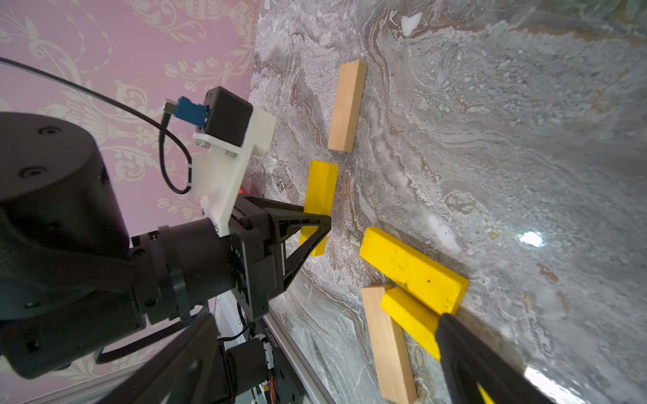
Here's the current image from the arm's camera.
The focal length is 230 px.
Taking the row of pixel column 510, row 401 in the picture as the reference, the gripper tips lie above it.
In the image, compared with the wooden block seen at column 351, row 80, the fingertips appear lower.
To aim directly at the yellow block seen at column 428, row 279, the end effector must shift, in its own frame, down.
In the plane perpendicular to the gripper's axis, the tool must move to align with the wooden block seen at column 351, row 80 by 2.8 cm to the right and 8.4 cm up.
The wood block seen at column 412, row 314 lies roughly 10.6 cm from the fingertips.
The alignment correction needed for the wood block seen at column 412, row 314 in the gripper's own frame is 6.6 cm to the right and 6.2 cm down.
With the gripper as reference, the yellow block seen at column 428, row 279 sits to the right.
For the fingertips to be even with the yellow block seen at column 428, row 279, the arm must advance 6.9 cm.
